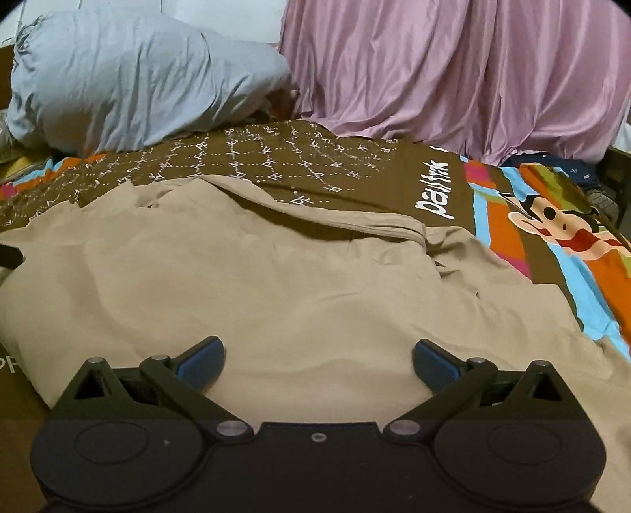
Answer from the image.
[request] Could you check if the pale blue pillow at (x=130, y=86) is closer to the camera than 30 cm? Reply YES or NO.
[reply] NO
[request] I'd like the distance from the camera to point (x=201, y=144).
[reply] roughly 63.0 cm
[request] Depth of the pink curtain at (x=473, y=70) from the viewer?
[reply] roughly 83.9 cm
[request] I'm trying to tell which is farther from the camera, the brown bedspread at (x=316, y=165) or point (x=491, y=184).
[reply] point (x=491, y=184)
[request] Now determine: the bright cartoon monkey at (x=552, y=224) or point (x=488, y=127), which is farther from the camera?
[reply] point (x=488, y=127)
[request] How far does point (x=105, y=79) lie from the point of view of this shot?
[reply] roughly 46.0 cm
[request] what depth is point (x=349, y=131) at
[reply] roughly 87.0 cm
